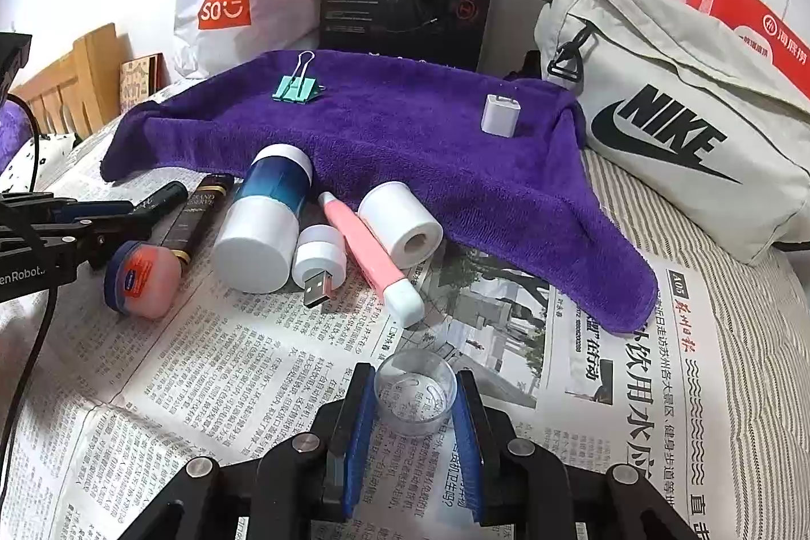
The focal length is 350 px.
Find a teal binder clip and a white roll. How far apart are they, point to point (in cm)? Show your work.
Teal binder clip: at (297, 89), depth ≈ 27.6 cm
White roll: at (404, 228), depth ≈ 14.5 cm
Difference in the image plane ≈ 19.3 cm
Depth difference = 27.6 - 14.5 = 13.1 cm
Total distance = √(difference in the image plane² + depth difference²) = √(19.3² + 13.1²) = 23.3 cm
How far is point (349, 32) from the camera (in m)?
0.344
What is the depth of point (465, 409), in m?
0.093
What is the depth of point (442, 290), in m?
0.158
